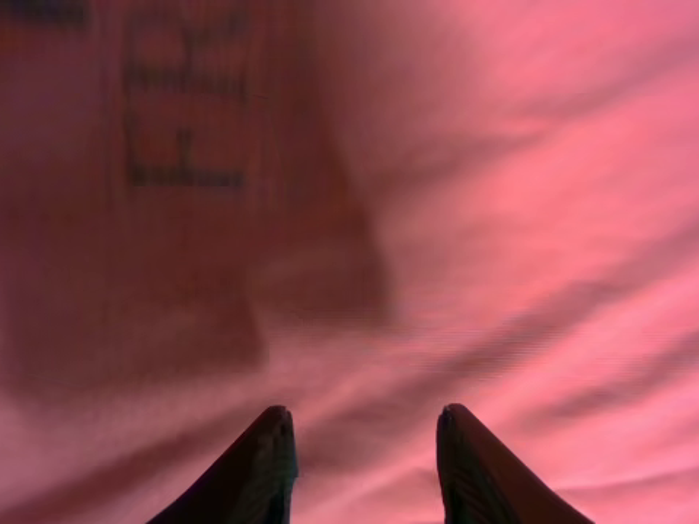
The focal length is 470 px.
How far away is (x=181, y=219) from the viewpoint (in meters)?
0.100

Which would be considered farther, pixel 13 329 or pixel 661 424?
pixel 661 424

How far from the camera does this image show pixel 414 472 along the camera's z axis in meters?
0.129

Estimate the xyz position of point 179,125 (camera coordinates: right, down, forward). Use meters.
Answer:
(-0.034, -0.028, 0.097)

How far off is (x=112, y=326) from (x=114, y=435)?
0.083 ft

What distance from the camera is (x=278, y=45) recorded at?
0.323 feet

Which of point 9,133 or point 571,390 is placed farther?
point 571,390

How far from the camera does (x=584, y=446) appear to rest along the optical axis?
0.474 feet

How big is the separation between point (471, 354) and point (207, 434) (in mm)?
69

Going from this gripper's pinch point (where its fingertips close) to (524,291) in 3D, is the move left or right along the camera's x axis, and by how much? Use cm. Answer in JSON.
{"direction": "right", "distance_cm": 4.5}

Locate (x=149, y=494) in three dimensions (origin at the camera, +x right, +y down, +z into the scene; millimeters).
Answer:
(-46, 54, 110)

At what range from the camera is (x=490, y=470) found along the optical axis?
6.5cm

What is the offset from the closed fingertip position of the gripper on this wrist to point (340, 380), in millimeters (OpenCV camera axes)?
(-5, -4, 22)

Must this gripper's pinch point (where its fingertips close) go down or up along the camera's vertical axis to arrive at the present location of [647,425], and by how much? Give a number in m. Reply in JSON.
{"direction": "down", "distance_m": 0.020}

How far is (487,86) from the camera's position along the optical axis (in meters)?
0.112

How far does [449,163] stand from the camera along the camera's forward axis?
0.114m

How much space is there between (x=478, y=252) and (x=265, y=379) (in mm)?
61

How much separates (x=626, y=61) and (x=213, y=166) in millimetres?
109

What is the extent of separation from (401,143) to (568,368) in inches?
3.29

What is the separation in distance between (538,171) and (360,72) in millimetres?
53

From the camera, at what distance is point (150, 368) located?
105 mm

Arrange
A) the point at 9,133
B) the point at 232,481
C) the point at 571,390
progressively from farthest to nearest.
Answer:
the point at 571,390, the point at 9,133, the point at 232,481

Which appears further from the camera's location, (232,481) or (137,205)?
(137,205)

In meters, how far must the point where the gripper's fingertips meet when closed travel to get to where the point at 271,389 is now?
0.028

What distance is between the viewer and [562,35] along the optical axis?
0.378 feet

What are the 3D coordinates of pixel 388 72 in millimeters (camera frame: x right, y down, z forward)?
(9, -43, 106)

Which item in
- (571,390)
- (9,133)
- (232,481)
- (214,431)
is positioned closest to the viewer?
(232,481)
